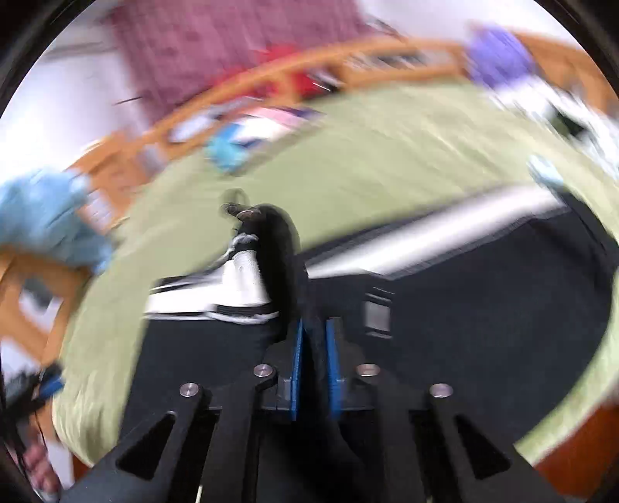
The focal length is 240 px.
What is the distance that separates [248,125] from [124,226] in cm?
64.3

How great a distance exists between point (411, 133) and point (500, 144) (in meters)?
0.22

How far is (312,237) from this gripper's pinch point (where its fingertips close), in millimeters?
210

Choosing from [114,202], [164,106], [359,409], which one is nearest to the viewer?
[359,409]

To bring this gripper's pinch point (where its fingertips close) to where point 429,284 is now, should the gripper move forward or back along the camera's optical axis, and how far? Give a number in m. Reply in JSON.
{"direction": "forward", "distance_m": 0.063}

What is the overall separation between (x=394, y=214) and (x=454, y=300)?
6.48 inches

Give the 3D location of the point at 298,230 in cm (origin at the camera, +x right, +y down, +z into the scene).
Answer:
(-2.3, -4.8, 34.8)

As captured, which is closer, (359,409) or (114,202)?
(359,409)

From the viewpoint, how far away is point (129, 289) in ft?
1.33

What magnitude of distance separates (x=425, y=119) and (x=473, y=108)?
25.7 cm

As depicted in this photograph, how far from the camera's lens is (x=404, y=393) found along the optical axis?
6.6cm

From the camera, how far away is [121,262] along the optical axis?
51.9 cm

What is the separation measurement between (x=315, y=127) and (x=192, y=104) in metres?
0.63

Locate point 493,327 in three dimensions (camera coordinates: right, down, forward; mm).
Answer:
(146, 52, 148)

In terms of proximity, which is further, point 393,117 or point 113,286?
point 393,117

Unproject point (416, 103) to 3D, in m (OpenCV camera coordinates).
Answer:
(0.362, -0.567, 0.651)

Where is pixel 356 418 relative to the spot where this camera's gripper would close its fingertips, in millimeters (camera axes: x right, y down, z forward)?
(12, 12, -67)

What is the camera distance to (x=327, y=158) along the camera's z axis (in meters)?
0.49

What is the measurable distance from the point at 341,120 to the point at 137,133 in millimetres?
2469

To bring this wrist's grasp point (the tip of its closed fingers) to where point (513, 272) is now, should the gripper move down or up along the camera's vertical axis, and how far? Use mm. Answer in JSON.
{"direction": "up", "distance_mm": 28}

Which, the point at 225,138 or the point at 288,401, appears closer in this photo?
the point at 288,401

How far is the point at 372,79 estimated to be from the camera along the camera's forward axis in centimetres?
84.8

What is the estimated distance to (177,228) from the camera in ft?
1.64

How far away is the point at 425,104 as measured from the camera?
0.63m

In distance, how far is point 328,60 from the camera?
755 millimetres

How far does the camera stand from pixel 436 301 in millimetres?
182

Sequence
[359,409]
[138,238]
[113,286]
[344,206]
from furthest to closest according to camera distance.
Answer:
1. [138,238]
2. [113,286]
3. [344,206]
4. [359,409]
